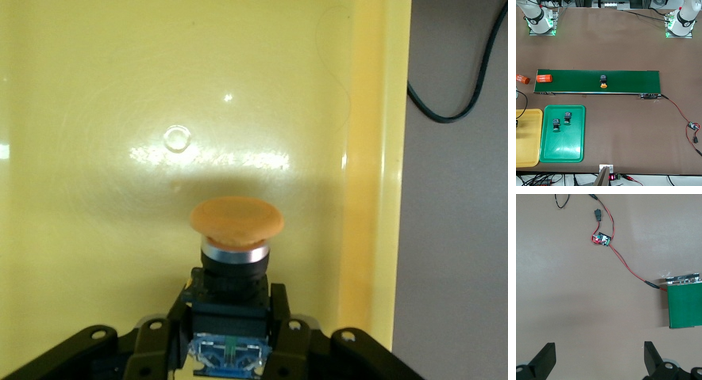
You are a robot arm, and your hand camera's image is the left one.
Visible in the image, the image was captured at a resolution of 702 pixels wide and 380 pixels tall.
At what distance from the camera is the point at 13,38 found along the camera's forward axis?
17.8cm

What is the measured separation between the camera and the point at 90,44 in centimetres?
18.2

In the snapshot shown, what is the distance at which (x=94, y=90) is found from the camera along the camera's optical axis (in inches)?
7.23

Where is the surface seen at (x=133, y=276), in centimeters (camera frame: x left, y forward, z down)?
(7.7, 19.1, 5.4)

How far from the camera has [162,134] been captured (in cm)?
18.9

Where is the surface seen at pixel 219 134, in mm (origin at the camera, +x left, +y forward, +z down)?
(23, 193, -36)

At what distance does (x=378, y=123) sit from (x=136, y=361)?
168mm

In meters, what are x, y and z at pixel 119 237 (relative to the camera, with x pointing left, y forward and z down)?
(0.085, 0.189, 0.029)

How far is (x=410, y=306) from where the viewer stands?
0.214 m

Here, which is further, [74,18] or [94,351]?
[74,18]

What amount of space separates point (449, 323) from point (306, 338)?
167 millimetres

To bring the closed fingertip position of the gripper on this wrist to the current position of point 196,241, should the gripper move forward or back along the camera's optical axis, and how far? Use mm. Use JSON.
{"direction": "forward", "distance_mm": 31}

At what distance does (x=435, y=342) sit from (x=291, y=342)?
17.0 cm

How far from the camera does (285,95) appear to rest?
0.197 metres

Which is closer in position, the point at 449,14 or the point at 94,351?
the point at 94,351

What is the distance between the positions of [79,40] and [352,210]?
19.8cm

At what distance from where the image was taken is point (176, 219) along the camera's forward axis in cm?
19.3

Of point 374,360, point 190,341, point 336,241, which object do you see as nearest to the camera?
point 374,360

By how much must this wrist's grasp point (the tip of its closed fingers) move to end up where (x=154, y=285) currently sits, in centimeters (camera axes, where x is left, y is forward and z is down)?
(5.3, 2.9, 0.0)

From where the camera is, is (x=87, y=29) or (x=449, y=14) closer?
(x=87, y=29)

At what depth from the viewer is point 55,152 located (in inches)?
7.20

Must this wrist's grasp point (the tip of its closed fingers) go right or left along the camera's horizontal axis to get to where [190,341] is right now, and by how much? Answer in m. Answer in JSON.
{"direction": "left", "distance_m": 0.018}

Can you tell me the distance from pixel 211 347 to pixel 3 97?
0.183 meters

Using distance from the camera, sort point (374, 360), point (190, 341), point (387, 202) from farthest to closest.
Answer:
1. point (387, 202)
2. point (190, 341)
3. point (374, 360)

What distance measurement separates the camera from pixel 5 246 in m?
0.182

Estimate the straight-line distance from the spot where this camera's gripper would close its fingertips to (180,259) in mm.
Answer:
51

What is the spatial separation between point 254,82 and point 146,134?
75 mm
